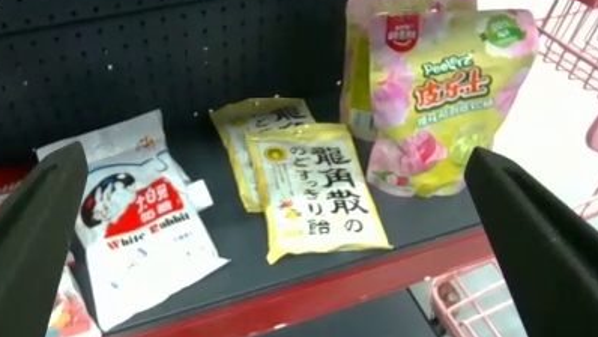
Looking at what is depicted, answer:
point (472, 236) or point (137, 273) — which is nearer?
point (137, 273)

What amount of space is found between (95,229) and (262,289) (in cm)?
17.9

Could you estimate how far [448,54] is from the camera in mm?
519

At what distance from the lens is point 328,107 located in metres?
0.70

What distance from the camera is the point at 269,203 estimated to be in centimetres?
53.8

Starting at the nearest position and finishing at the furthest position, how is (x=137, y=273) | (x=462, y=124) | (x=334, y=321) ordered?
(x=137, y=273), (x=462, y=124), (x=334, y=321)

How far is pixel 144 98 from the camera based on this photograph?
2.038ft

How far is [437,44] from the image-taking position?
0.52m

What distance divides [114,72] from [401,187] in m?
0.37

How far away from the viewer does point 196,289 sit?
47.8 centimetres

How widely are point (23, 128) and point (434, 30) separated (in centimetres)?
48.6

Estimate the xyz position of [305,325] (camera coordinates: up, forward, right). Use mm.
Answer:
(-283, 881, 10)

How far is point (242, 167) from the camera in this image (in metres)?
0.59

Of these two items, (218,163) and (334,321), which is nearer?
(218,163)

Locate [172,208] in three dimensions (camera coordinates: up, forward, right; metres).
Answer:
(-0.042, 0.503, -0.134)

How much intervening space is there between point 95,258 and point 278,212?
19.4 centimetres

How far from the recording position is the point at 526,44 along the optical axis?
52.4 cm

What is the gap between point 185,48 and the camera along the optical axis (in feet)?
1.98

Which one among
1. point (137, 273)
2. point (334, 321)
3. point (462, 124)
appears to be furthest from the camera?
point (334, 321)

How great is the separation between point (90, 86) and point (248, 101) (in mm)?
211

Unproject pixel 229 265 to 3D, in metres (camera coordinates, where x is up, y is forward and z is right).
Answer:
(-0.101, 0.502, -0.073)

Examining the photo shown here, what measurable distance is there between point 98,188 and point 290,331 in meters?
0.50
